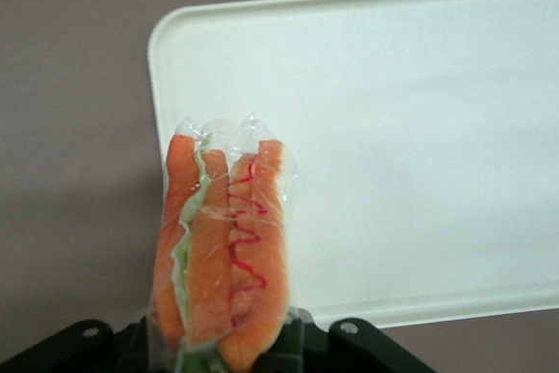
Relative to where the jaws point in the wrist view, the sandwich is three centimetres up.
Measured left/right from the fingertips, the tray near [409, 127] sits thirteen centimetres right.
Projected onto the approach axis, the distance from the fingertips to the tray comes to fifteen centimetres.
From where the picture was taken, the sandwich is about twelve centimetres away.
